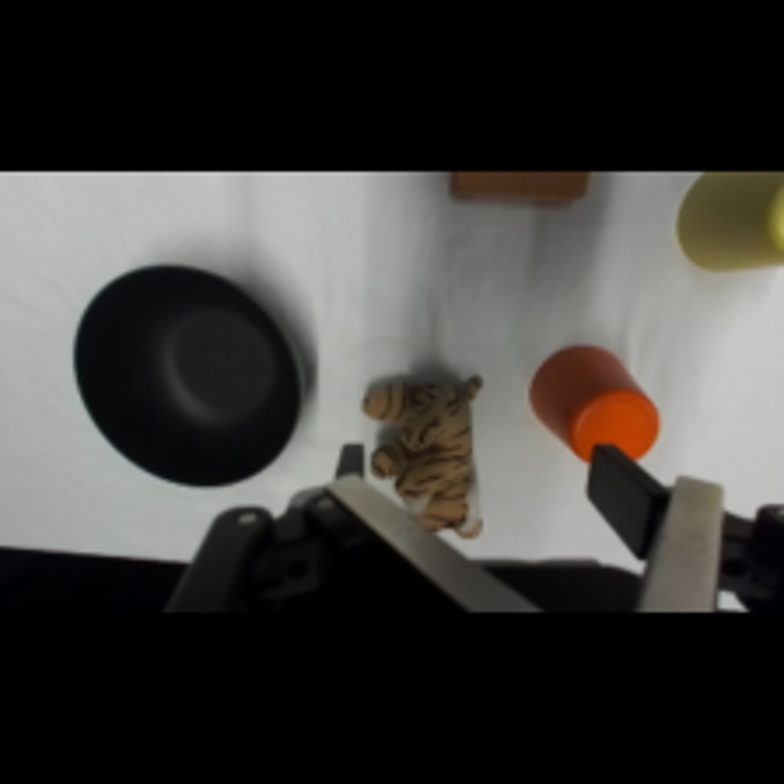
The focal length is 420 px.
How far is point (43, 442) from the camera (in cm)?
42.0
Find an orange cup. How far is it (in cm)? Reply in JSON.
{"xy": [593, 404], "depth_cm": 27.2}
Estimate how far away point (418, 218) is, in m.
0.323
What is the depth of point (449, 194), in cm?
31.5
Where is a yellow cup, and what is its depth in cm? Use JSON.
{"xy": [736, 218], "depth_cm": 25.5}
